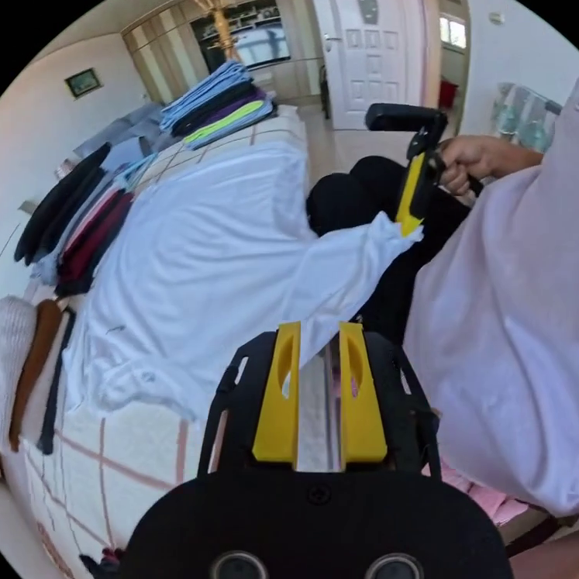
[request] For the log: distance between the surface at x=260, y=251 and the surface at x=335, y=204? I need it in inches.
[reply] 8.3
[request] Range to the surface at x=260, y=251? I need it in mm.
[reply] 364
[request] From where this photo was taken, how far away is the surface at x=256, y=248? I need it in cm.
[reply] 37.1
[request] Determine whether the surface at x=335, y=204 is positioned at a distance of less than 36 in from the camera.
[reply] Yep
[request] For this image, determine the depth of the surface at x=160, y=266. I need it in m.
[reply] 0.418
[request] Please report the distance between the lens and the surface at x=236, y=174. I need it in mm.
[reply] 559
